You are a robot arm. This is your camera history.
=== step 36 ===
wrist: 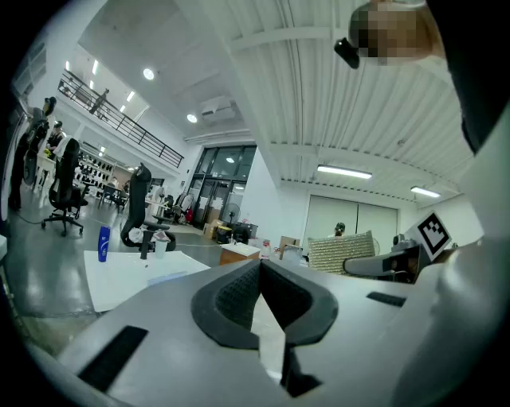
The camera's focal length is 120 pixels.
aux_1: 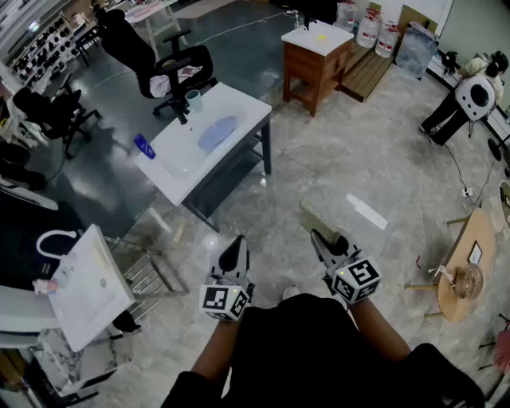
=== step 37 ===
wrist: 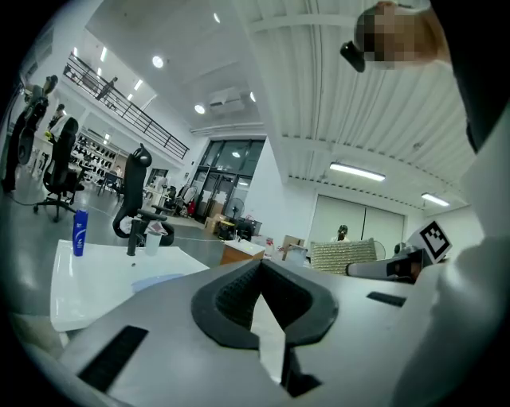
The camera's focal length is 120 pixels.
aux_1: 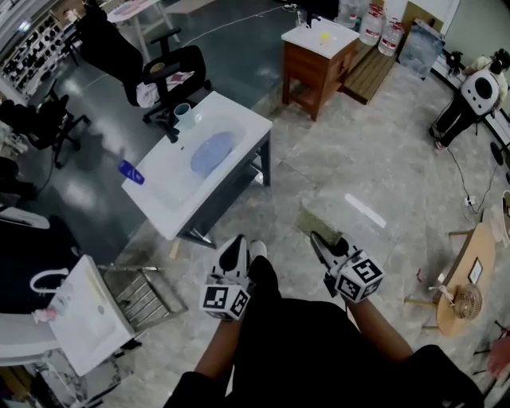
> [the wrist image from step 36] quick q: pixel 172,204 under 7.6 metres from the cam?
Yes
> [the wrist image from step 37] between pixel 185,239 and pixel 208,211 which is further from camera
pixel 208,211
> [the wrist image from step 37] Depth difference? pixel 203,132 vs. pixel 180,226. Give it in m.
2.46
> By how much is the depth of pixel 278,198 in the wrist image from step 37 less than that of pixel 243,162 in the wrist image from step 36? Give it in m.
1.28
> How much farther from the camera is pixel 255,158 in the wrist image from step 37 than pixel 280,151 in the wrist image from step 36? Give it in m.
2.51
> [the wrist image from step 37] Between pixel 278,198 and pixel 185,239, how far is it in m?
2.97
